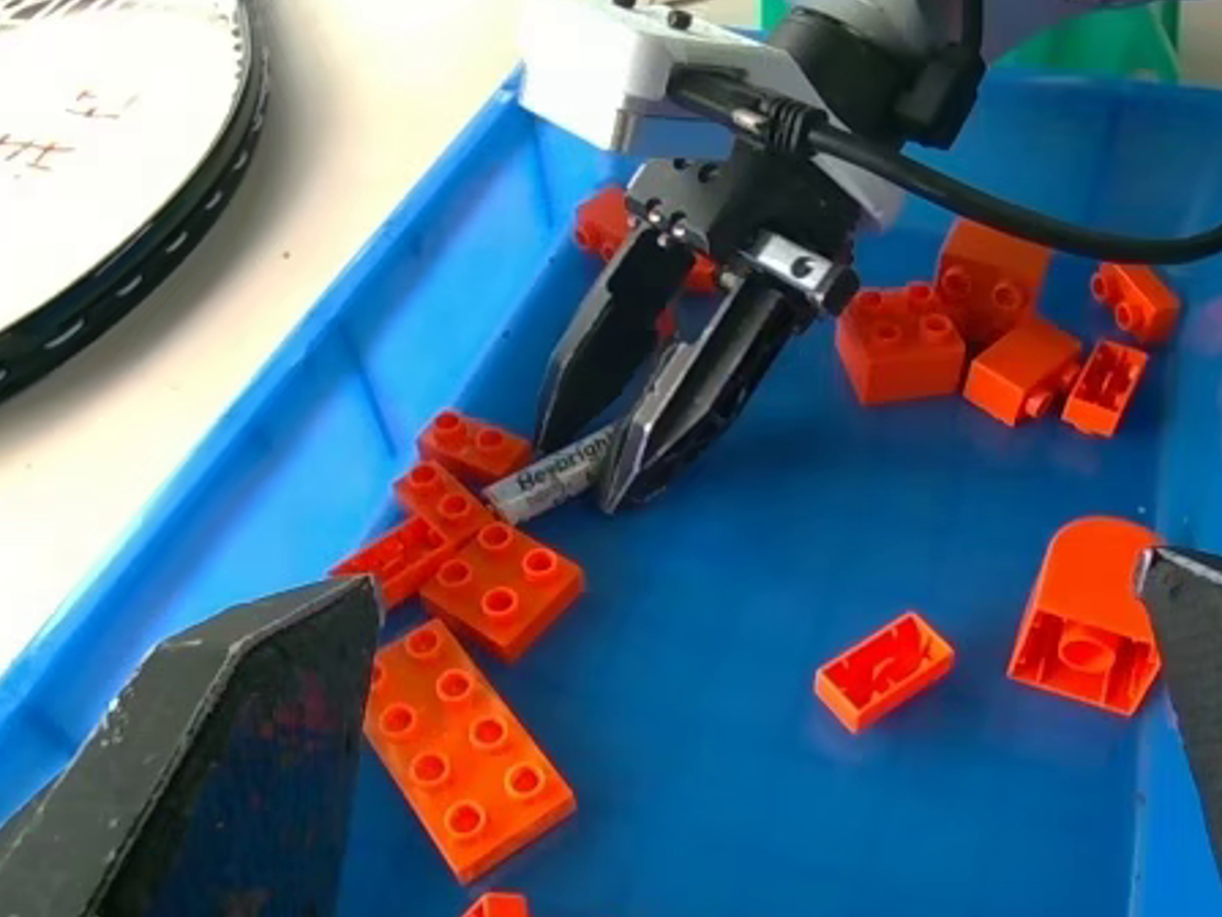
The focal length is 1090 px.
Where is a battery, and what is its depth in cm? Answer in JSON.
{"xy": [544, 476], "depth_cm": 28.9}
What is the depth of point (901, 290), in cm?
31.7
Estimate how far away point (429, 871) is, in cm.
23.0
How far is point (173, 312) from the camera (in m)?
0.363
